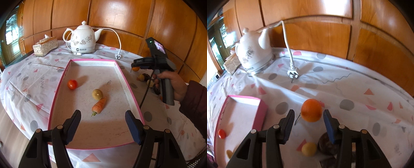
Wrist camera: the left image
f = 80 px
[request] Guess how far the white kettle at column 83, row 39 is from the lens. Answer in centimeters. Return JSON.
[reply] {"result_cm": 33.3}
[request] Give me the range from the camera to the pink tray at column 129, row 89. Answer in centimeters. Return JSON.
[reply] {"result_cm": 20.8}
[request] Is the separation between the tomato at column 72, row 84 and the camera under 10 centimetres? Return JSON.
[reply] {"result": false}
